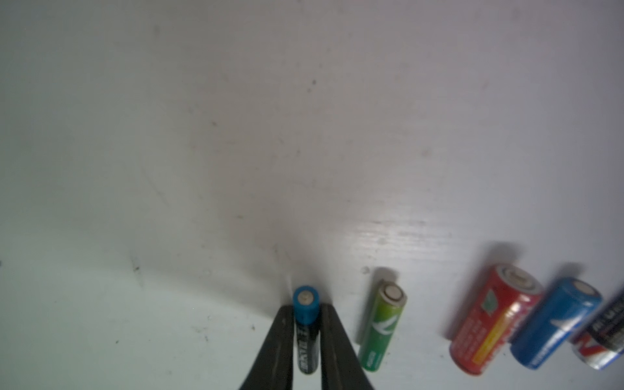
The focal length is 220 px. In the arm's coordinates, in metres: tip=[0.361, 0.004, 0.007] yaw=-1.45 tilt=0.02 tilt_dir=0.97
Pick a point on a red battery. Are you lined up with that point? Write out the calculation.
Red battery: pixel (510, 294)
Going straight down, the gripper lands at: (309, 316)
Offset right in the picture ≈ 0.069 m
Offset up in the picture ≈ 0.025 m
Picture right, in the arm's axes = (cos(yaw), sin(yaw)) = (cos(-1.45), sin(-1.45)) = (0.121, -0.993)
Picture up, in the arm's axes = (-sin(yaw), cos(yaw)) = (0.993, 0.121)
Move = offset right × picture right + offset up × picture up = 0.069 × (0.121, -0.993) + 0.025 × (0.993, 0.121) = (0.033, -0.065) m
Target = tip + move = (0.361, 0.004) + (0.033, -0.065) = (0.394, -0.061) m
Distance to move = √(0.033² + (-0.065)²) = 0.073 m
Lined up (within 0.02 m)? 0.073 ≥ 0.02, so no
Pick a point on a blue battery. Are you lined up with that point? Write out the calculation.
Blue battery: pixel (568, 309)
Going straight down, the gripper lands at: (309, 316)
Offset right in the picture ≈ 0.097 m
Offset up in the picture ≈ 0.013 m
Picture right, in the arm's axes = (cos(yaw), sin(yaw)) = (cos(-1.45), sin(-1.45)) = (0.121, -0.993)
Picture up, in the arm's axes = (-sin(yaw), cos(yaw)) = (0.993, 0.121)
Move = offset right × picture right + offset up × picture up = 0.097 × (0.121, -0.993) + 0.013 × (0.993, 0.121) = (0.025, -0.095) m
Target = tip + move = (0.361, 0.004) + (0.025, -0.095) = (0.386, -0.091) m
Distance to move = √(0.025² + (-0.095)²) = 0.098 m
Lined up (within 0.02 m)? 0.098 ≥ 0.02, so no
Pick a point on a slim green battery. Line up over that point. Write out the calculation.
Slim green battery: pixel (391, 298)
Going straight down, the gripper lands at: (309, 316)
Offset right in the picture ≈ 0.031 m
Offset up in the picture ≈ 0.019 m
Picture right, in the arm's axes = (cos(yaw), sin(yaw)) = (cos(-1.45), sin(-1.45)) = (0.121, -0.993)
Picture up, in the arm's axes = (-sin(yaw), cos(yaw)) = (0.993, 0.121)
Move = offset right × picture right + offset up × picture up = 0.031 × (0.121, -0.993) + 0.019 × (0.993, 0.121) = (0.023, -0.028) m
Target = tip + move = (0.361, 0.004) + (0.023, -0.028) = (0.384, -0.024) m
Distance to move = √(0.023² + (-0.028)²) = 0.036 m
Lined up already (within 0.02 m)? 0.036 ≥ 0.02, so no
